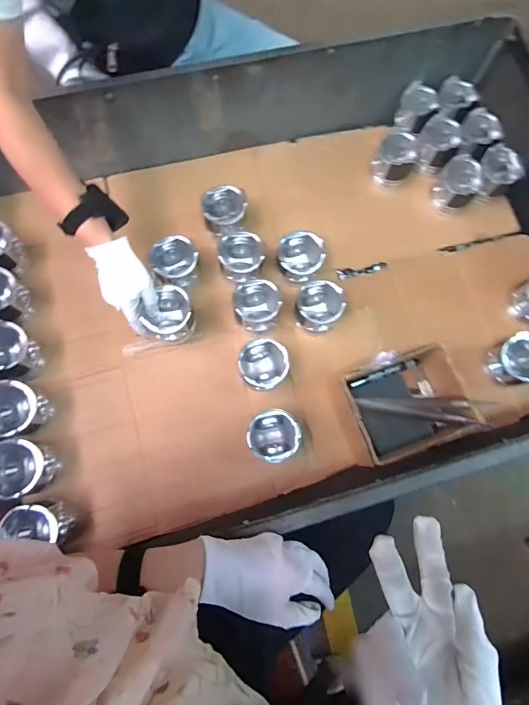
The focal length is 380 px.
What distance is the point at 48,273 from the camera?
72.5cm

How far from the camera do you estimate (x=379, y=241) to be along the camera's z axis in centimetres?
77.5

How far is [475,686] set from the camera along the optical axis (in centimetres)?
25.4

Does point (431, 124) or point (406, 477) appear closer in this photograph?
point (406, 477)

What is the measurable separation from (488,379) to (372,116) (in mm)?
599

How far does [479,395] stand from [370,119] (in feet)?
2.044

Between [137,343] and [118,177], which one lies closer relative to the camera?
[137,343]

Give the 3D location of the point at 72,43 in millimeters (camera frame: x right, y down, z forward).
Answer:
(-297, -478, 593)

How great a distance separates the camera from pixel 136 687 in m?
0.216

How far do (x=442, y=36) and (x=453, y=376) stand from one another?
61.9cm

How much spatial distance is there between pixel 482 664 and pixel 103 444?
578mm

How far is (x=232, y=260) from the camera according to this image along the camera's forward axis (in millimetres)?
719

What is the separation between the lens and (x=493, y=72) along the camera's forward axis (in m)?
0.770

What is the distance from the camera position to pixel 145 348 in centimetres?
69.3

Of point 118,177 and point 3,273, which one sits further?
point 118,177

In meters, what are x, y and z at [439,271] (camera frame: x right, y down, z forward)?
(0.350, -0.161, 0.767)

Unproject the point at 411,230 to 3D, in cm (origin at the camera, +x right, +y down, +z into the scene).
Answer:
(29.6, -24.5, 77.3)

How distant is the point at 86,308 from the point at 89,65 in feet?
1.276

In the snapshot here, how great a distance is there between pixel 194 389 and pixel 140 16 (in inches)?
22.75

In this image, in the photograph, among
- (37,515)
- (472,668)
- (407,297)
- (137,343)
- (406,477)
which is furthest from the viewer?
(407,297)

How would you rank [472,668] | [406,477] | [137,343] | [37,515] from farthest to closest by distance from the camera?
1. [137,343]
2. [37,515]
3. [406,477]
4. [472,668]

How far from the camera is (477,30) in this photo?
70.2 centimetres

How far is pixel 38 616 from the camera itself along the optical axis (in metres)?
0.208
